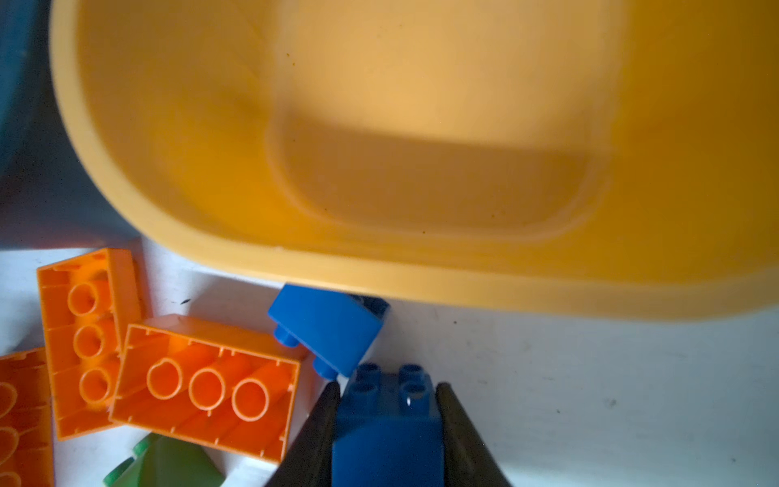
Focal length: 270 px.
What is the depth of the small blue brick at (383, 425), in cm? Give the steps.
Physical size ≈ 2.9 cm
Edges: (336, 425), (441, 425)
Size in the image = 441 - 336 = 105 px
Depth = focal length * physical size / size in the image = 270 * 2.9 / 105 = 7.5 cm
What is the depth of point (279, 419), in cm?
9.8
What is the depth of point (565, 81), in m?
0.108
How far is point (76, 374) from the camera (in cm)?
11.4
